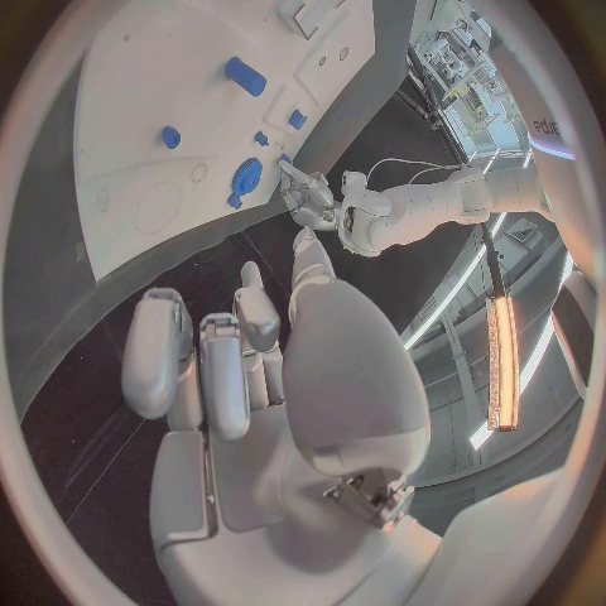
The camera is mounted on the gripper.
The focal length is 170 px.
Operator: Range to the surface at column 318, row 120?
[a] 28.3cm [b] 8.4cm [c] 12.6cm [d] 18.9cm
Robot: [a]
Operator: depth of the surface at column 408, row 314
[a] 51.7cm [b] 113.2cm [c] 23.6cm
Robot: [b]
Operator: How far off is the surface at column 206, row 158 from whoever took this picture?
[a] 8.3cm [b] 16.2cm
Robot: [b]
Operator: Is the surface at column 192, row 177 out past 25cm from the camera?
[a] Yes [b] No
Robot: [b]
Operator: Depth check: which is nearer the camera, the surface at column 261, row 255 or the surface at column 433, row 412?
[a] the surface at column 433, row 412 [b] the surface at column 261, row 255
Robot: [b]
